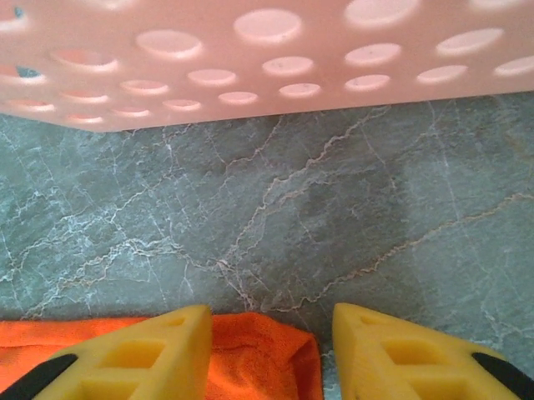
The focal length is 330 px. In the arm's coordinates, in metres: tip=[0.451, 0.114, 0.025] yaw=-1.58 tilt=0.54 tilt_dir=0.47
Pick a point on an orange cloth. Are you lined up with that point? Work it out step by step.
Orange cloth: pixel (264, 358)
Going straight down, the gripper lands at: (275, 314)
Error right in the picture: about -0.003 m
Error up in the picture: about -0.013 m
Picture right, in the arm's axes = (cos(yaw), sin(yaw)) = (cos(-1.58), sin(-1.58)) = (-0.009, -1.000)
Picture up, in the arm's axes = (-sin(yaw), cos(yaw)) = (1.000, -0.009)
Move = error right * picture right + error up * picture up = -0.003 * (-0.009, -1.000) + (-0.013) * (1.000, -0.009) = (-0.013, 0.003) m
Goal = tip + move = (0.451, 0.114) + (-0.013, 0.003) = (0.438, 0.117) m
Length of the move = sqrt((-0.013)^2 + 0.003^2) = 0.013 m
Lined up (within 0.02 m)? 0.013 < 0.02, so yes
